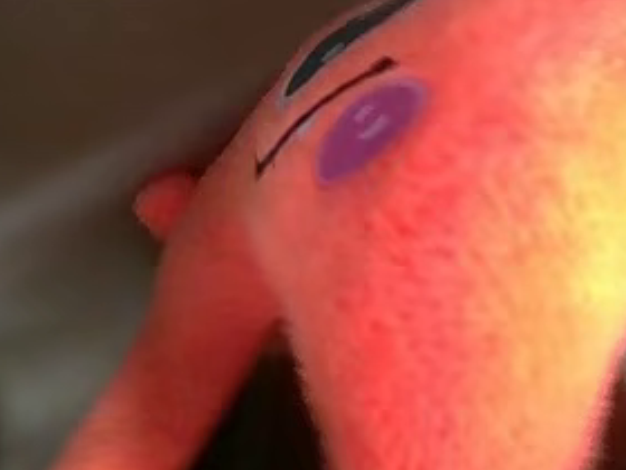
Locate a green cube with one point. not visible
quick q: the orange plush toy at (x=479, y=276) under 2 inches from the cam? Answer yes or no. no
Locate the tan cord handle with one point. not in this picture
